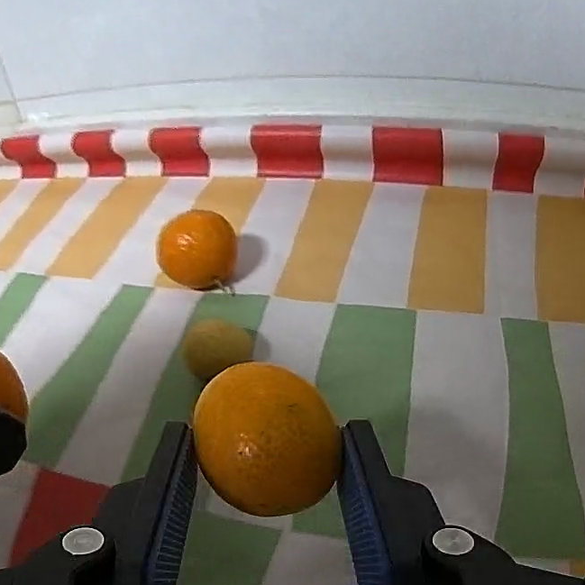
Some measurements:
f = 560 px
From the image, the width of the large orange at (265, 437) is estimated at 30 mm.
When the large orange at (265, 437) and the dull yellow-green fruit at (214, 343) are compared by camera distance, the farther is the dull yellow-green fruit.
